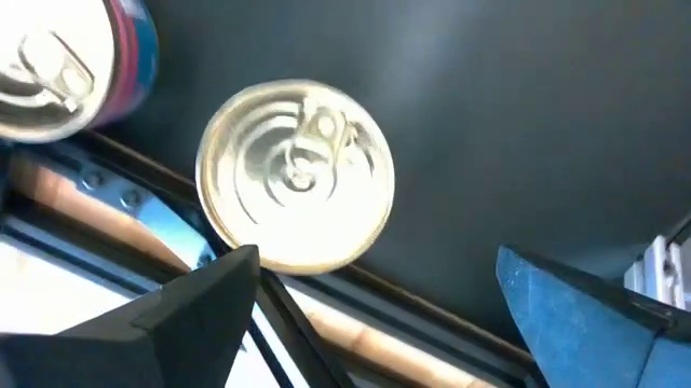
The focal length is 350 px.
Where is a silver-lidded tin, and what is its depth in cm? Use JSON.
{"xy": [296, 163], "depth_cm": 15.3}
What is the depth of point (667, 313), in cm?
6.3
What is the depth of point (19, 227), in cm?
19.1
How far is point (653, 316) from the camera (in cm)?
6.2
